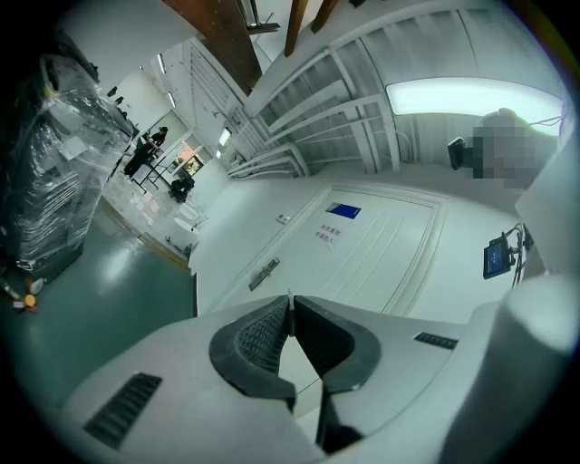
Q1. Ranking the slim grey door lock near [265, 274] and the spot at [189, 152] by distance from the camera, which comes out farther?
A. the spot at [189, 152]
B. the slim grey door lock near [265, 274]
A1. A

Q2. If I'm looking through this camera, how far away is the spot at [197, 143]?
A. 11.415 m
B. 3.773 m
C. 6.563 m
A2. B

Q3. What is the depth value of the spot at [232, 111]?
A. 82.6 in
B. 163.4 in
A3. A

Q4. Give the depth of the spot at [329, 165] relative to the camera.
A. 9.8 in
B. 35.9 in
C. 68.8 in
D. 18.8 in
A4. C

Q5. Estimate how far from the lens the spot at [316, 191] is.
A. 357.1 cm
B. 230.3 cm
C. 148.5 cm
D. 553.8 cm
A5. C

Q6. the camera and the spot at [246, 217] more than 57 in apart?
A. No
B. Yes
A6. B

